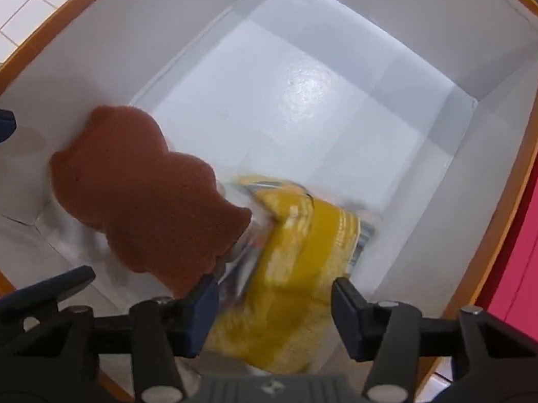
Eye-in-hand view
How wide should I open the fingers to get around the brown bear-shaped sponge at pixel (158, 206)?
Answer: About 2.6 inches.
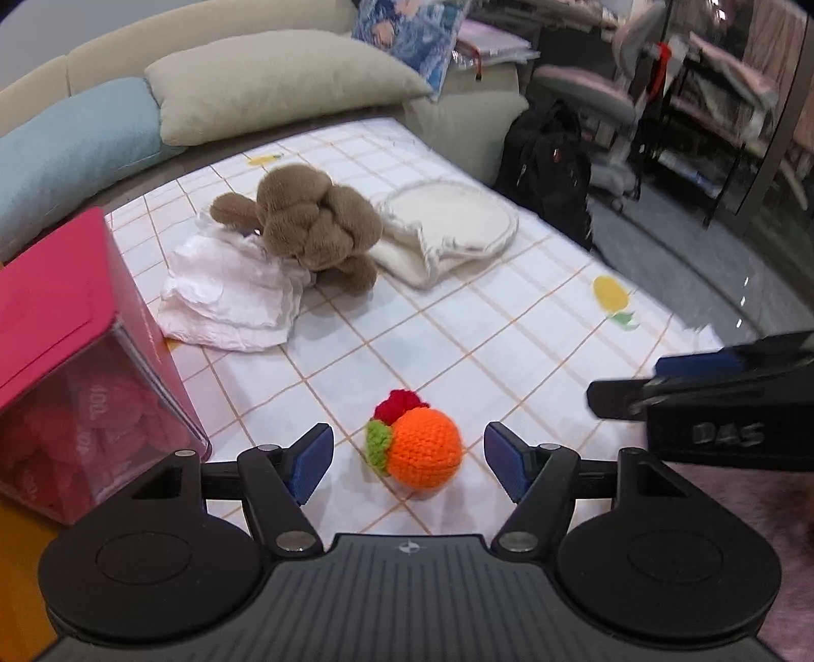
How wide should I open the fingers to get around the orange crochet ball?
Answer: About 1.4 inches.
